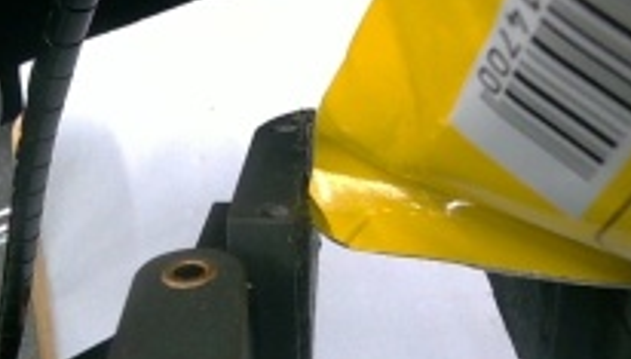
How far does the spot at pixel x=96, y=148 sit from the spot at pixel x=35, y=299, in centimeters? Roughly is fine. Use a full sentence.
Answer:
The distance from the spot at pixel x=35, y=299 to the spot at pixel x=96, y=148 is 8 centimeters.
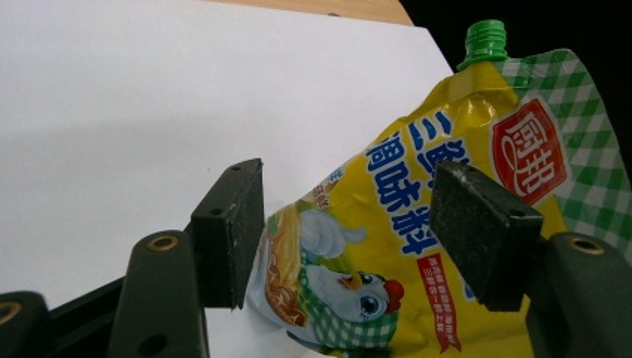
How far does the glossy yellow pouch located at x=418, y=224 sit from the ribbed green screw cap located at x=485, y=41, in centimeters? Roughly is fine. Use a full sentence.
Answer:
The distance from the ribbed green screw cap located at x=485, y=41 to the glossy yellow pouch located at x=418, y=224 is 9 centimeters.
